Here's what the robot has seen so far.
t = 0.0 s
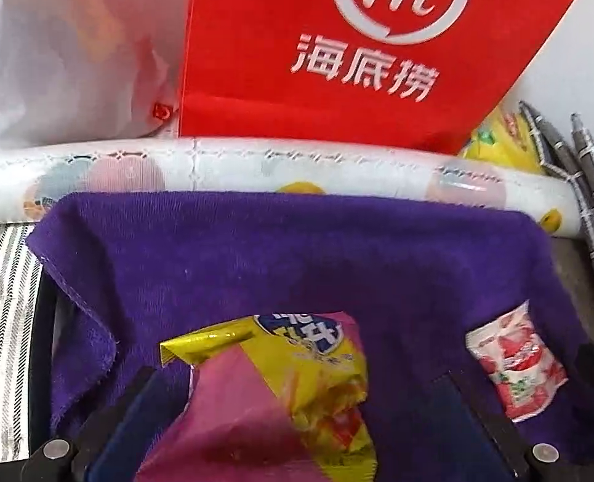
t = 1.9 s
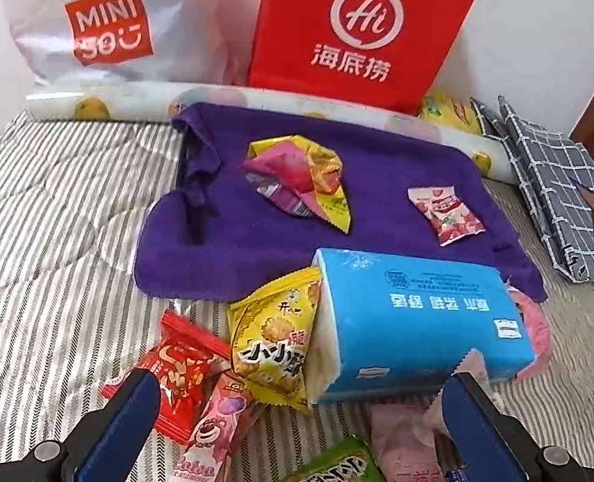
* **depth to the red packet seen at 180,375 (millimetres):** 191
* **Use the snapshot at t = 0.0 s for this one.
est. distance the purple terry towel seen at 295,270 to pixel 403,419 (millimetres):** 104
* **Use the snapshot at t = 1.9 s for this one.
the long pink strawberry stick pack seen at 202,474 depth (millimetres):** 147
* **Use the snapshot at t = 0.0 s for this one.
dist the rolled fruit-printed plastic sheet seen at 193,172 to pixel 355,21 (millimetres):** 127
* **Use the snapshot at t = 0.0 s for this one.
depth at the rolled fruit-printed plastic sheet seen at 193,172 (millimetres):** 193
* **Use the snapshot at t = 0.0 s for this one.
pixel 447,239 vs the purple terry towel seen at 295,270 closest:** purple terry towel seen at 295,270
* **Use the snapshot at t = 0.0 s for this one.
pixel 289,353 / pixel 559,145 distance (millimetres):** 394
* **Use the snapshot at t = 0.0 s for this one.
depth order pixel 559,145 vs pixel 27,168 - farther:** pixel 559,145
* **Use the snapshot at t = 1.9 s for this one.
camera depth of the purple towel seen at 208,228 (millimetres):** 298
